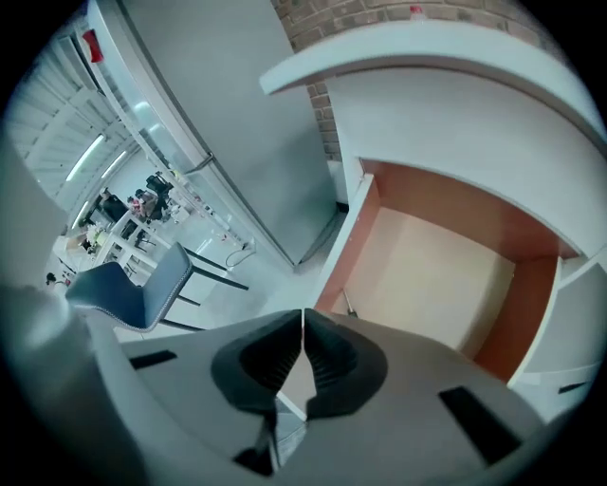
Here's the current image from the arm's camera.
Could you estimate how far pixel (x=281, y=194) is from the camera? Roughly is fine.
around 555 mm
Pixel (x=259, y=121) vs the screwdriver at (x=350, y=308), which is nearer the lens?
the screwdriver at (x=350, y=308)
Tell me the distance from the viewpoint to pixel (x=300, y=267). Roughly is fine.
around 846 mm
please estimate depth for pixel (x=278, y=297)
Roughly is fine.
around 781 mm
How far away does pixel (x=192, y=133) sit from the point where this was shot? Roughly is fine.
around 252 mm
